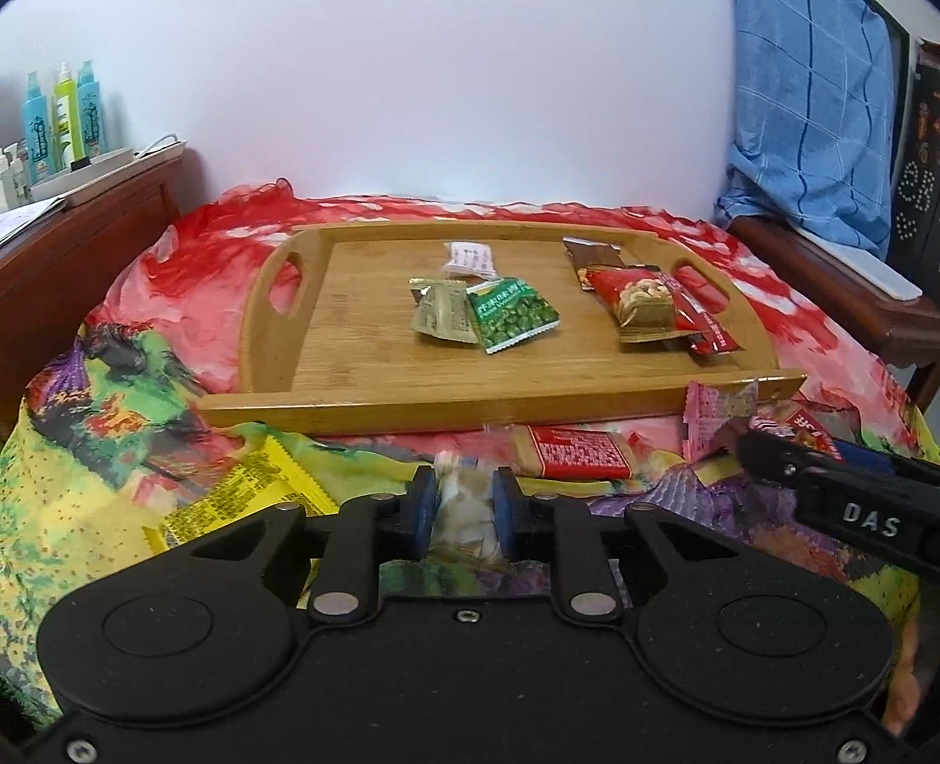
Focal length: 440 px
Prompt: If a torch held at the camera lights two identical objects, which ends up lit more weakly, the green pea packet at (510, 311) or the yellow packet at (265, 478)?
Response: the green pea packet

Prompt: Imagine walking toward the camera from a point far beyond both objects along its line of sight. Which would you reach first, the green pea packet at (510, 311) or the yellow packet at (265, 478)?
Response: the green pea packet

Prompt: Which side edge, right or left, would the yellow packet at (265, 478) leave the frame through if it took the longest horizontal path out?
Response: right

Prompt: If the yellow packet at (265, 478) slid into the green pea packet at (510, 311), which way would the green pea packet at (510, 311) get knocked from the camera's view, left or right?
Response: right

